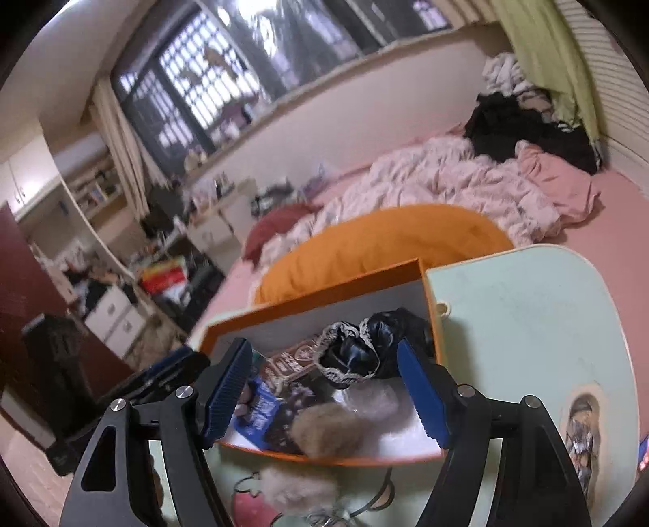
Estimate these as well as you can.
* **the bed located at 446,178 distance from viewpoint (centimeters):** 61
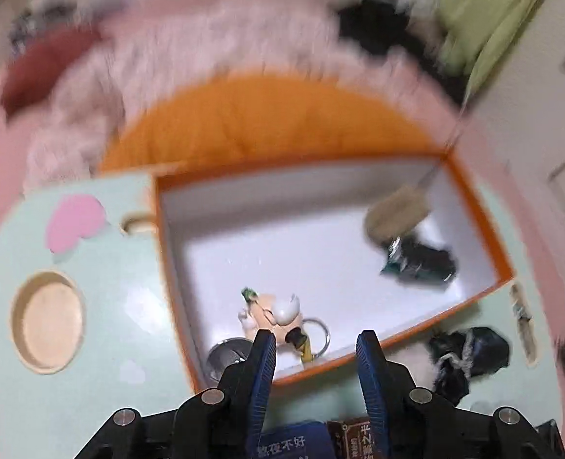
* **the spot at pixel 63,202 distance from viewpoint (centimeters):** 22
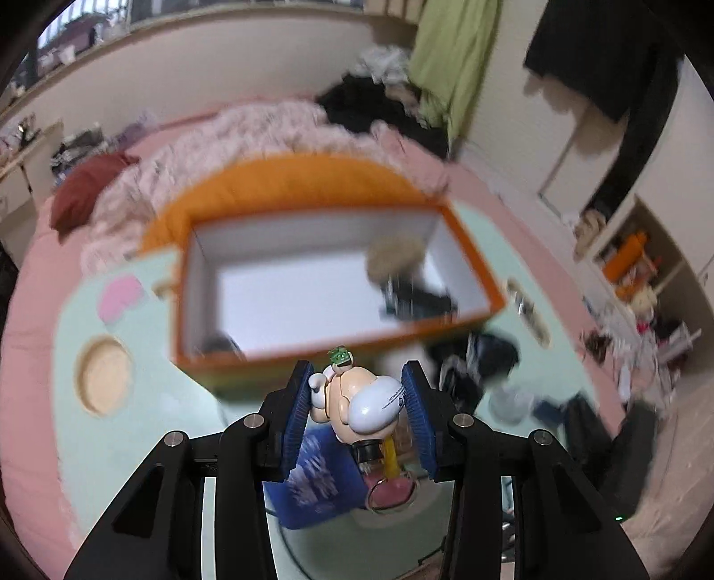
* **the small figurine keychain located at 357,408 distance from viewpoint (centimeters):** 10
